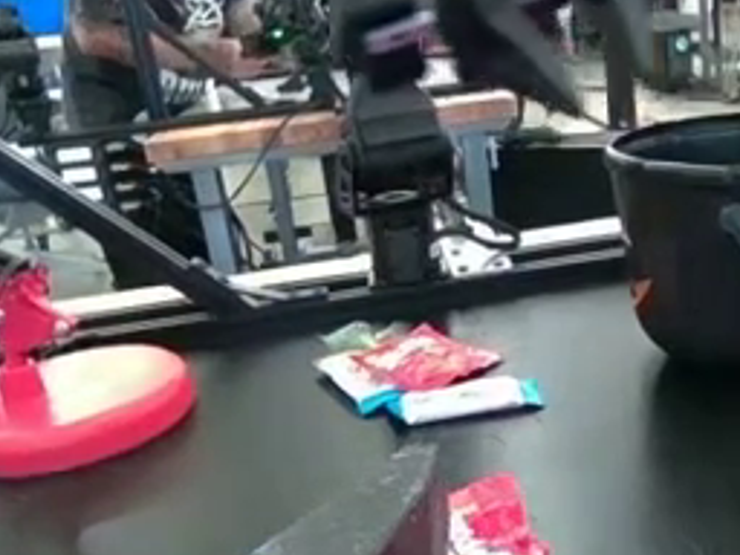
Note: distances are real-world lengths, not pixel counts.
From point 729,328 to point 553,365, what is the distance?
132mm

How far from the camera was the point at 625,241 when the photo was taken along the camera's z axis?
56.2 cm

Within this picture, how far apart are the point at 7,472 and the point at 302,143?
59.51 inches

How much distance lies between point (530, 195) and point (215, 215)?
34.47 inches

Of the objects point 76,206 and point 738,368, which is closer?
point 738,368

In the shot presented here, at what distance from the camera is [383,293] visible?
764 millimetres

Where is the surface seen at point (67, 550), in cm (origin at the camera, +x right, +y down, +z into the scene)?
(-14.8, 13.7, 49.3)

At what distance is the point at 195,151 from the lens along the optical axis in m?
2.07

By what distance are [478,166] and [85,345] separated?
4.860 feet

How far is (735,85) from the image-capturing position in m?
4.42

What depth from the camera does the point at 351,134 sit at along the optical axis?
731 millimetres

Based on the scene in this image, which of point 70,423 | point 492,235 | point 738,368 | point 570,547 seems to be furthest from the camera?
point 492,235

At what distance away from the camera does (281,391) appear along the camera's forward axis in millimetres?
645

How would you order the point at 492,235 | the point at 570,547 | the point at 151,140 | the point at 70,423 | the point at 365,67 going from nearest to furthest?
the point at 570,547
the point at 70,423
the point at 365,67
the point at 492,235
the point at 151,140

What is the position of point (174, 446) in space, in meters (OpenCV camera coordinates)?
(-0.114, 0.102, 0.589)

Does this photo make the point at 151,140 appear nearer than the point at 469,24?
No

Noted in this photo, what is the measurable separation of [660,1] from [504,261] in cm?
35.5

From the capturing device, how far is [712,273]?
0.50 m

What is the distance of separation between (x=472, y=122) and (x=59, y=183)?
1.34m

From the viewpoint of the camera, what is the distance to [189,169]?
2.12 meters

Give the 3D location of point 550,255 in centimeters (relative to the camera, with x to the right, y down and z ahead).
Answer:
(15.6, -1.9, 79.8)

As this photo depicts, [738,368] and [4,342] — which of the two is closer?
[738,368]

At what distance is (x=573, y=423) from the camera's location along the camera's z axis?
522 millimetres
